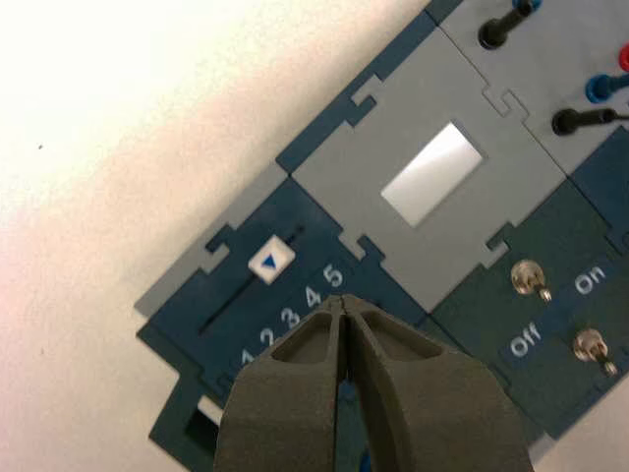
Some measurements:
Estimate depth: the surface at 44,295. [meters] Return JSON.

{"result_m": 0.287}

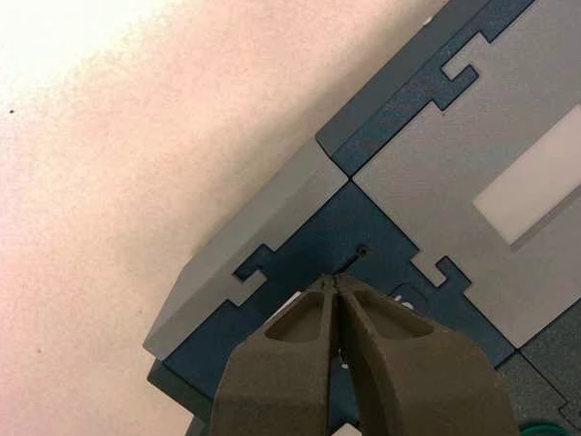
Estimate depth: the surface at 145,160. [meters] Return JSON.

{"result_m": 0.226}

